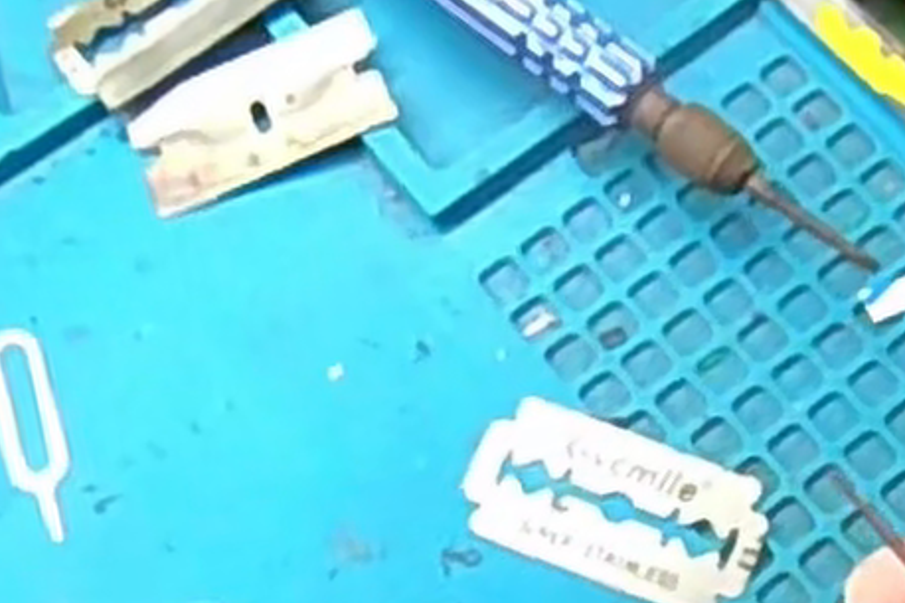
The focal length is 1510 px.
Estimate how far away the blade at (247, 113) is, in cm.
23.2
